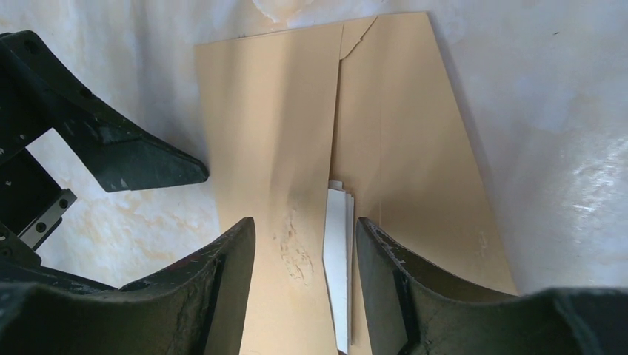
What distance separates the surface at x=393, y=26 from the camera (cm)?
12.0 centimeters

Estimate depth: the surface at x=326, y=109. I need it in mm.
145 millimeters

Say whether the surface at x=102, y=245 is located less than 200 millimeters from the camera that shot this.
No

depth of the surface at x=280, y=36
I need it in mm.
147 millimeters

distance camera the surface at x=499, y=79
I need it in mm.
107 millimeters

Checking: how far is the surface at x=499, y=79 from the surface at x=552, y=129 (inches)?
0.9 inches

